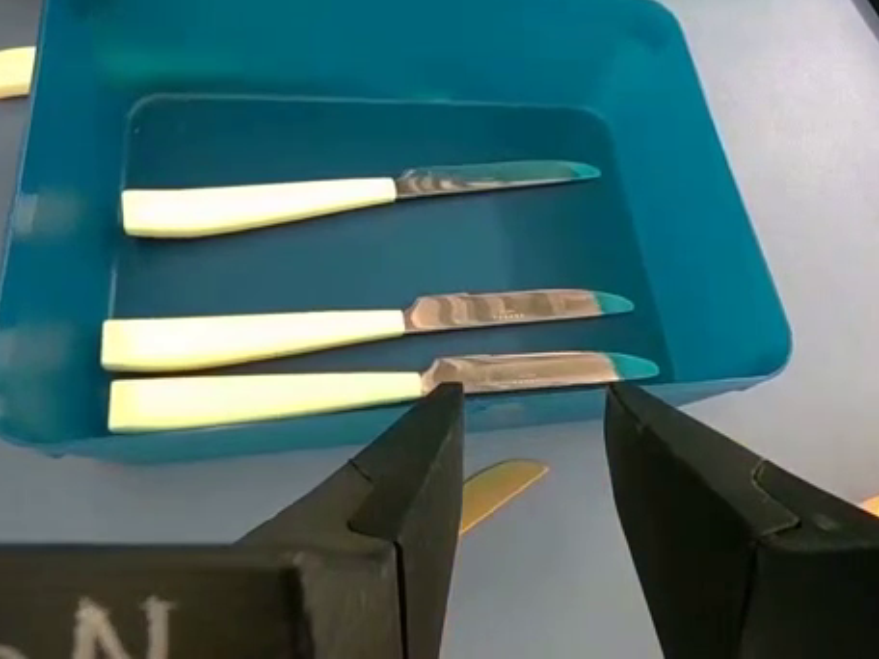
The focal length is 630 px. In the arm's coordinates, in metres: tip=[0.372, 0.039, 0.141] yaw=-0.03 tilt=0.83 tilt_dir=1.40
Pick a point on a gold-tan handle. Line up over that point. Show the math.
Gold-tan handle: pixel (498, 484)
Spot straight below the gripper: (458, 524)
Error right in the image ≈ 0.016 m
Error up in the image ≈ 0.015 m
Image right, in the arm's axes = (cos(yaw), sin(yaw)) = (cos(-0.03), sin(-0.03)) = (1.000, -0.030)
Image up, in the arm's axes = (-sin(yaw), cos(yaw)) = (0.030, 1.000)
Move = error right × image right + error up × image up = 0.016 × (1.000, -0.030) + 0.015 × (0.030, 1.000) = (0.016, 0.015) m
New position = tip + move = (0.372, 0.039) + (0.016, 0.015) = (0.388, 0.054) m
Distance to move = √(0.016² + 0.015²) = 0.022 m
Lined up before moving (within 0.02 m)? 0.022 ≥ 0.02, so no
